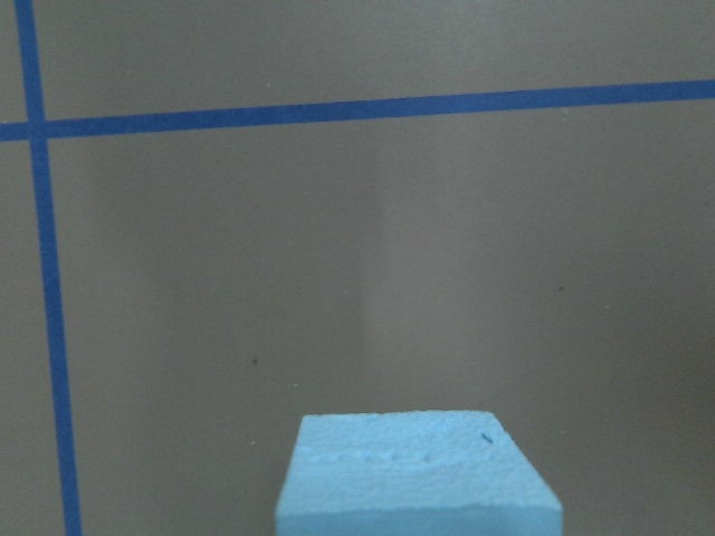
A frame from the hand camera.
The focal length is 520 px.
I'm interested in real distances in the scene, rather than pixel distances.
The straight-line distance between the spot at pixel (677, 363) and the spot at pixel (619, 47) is 17.6 cm.
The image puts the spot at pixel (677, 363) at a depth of 28.4 cm.
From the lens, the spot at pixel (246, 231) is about 28.8 cm away.
